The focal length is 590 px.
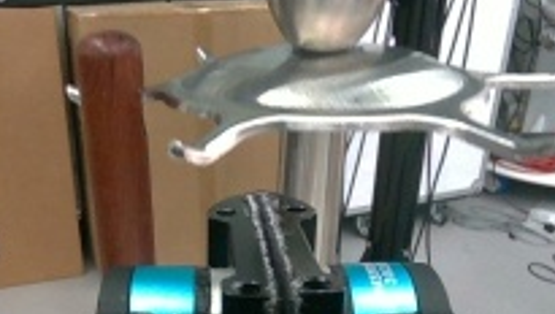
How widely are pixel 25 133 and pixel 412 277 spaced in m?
1.847

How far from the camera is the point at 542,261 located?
2239 mm

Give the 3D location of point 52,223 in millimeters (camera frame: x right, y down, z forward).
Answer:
(-746, 217, 1865)

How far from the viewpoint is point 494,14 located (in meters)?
2.326

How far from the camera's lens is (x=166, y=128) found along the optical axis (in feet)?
6.065

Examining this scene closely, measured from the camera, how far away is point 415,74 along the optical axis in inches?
5.88

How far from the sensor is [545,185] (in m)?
2.878

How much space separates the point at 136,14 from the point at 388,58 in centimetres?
166.1

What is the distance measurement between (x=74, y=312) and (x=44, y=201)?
37.6 cm

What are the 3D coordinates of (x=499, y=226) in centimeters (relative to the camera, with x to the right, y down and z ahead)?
(88.7, 28.7, 251.0)

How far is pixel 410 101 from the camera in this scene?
0.138m

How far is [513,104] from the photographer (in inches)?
119.15

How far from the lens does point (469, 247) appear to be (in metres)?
2.328

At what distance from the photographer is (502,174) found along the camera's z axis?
9.104 ft

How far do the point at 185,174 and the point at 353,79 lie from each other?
182.2 centimetres

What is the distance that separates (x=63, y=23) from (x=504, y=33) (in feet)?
5.268

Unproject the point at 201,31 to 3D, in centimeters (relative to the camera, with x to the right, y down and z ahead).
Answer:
(-23.6, -37.9, 182.1)
